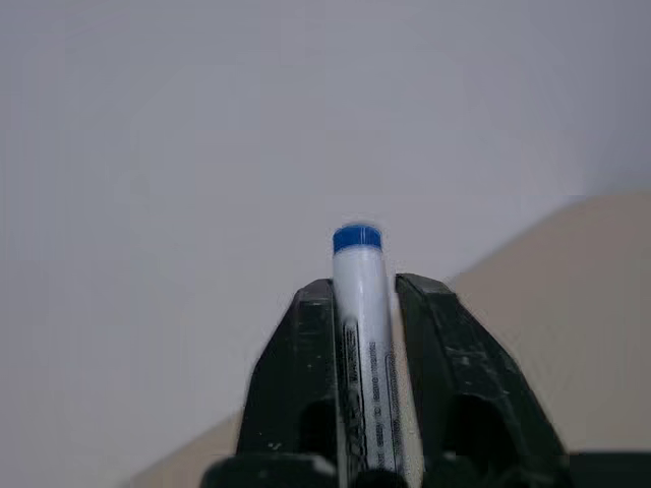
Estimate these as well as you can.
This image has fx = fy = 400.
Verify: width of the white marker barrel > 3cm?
No.
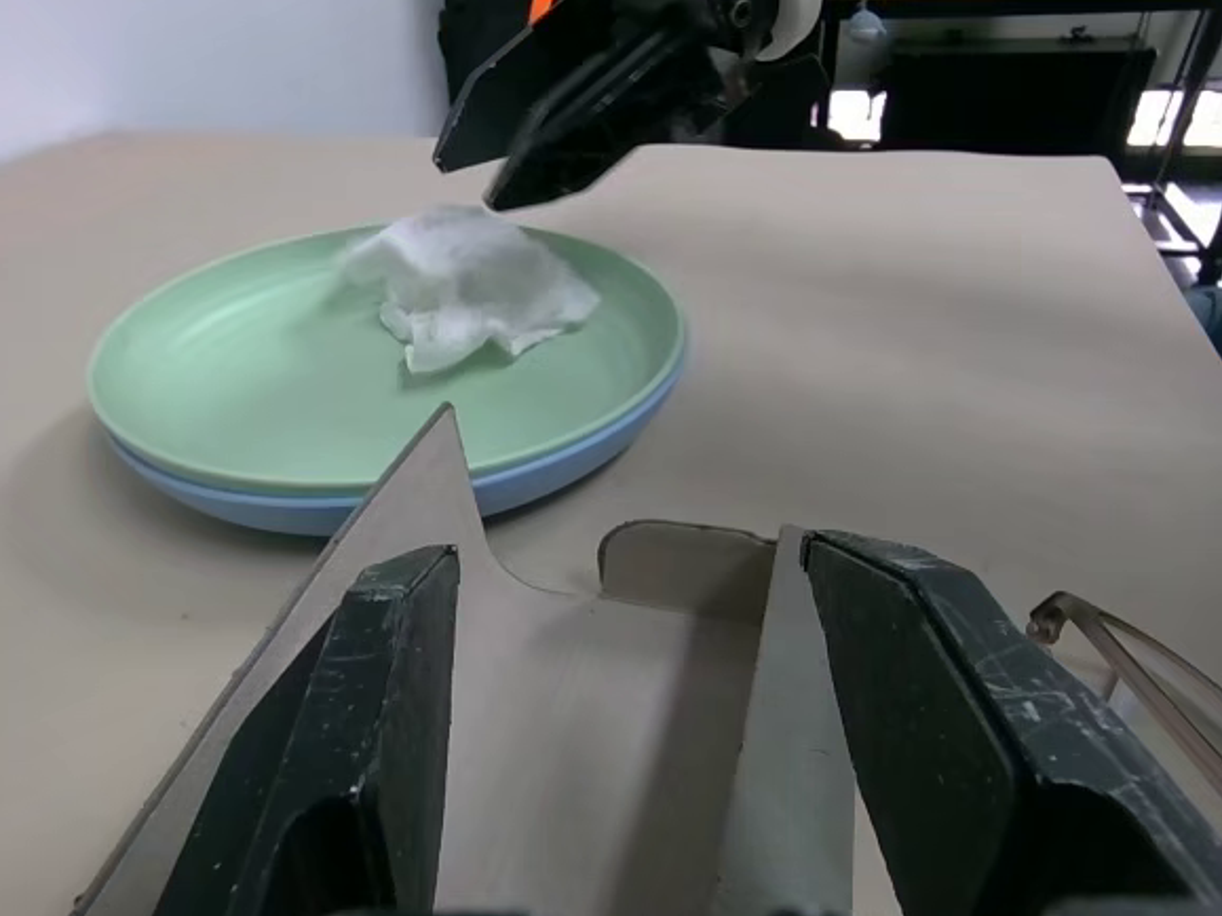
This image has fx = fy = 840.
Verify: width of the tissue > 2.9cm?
Yes.
